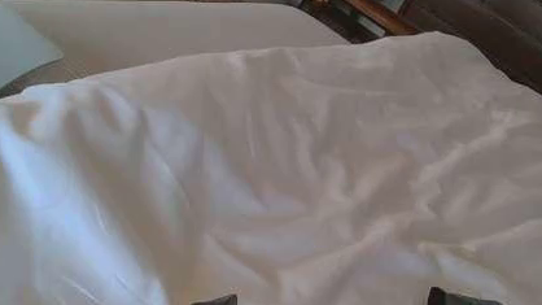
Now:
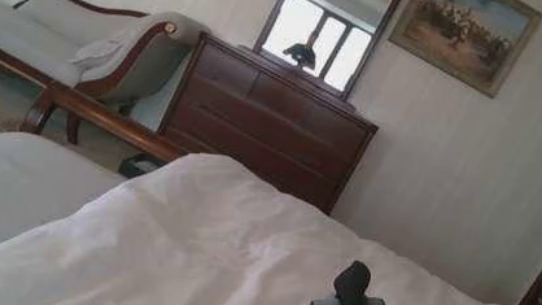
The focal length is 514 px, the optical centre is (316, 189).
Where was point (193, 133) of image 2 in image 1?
hidden
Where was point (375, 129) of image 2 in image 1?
out of view
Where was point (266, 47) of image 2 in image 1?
out of view
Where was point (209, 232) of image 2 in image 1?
[457, 91]
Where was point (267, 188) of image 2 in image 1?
[505, 77]
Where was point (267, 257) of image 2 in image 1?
[510, 121]
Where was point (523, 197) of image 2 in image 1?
out of view
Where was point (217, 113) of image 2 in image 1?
[446, 19]
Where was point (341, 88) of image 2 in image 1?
out of view
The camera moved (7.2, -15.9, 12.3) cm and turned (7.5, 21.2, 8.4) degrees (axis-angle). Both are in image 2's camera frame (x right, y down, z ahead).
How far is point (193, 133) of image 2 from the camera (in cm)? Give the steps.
Same point in image 1: hidden, so can't triangulate
Depth by eye ≈ 302.0 cm
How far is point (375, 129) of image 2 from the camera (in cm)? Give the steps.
Same point in image 1: out of view, so can't triangulate
Depth by eye ≈ 297.9 cm
